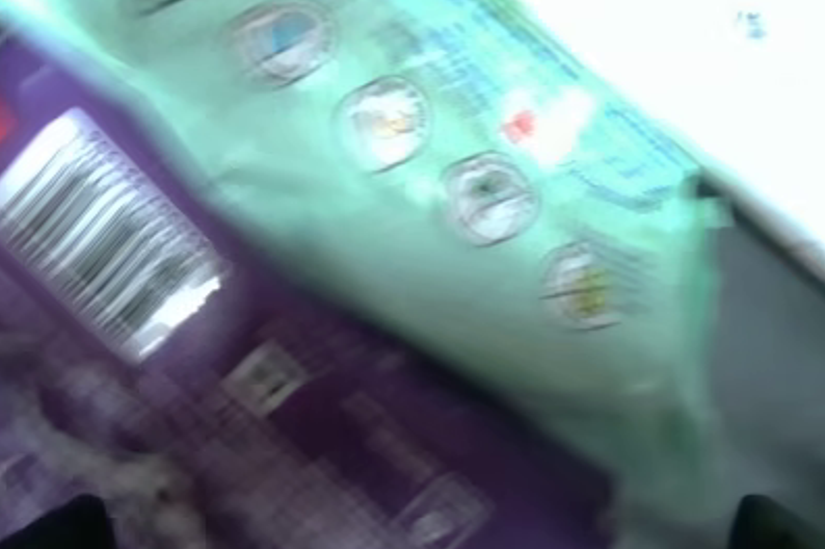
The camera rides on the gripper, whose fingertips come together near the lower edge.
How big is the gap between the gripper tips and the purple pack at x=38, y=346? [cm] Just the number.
6.8
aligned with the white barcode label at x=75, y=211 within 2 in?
nope
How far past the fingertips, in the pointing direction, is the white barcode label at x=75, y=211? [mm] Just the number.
34
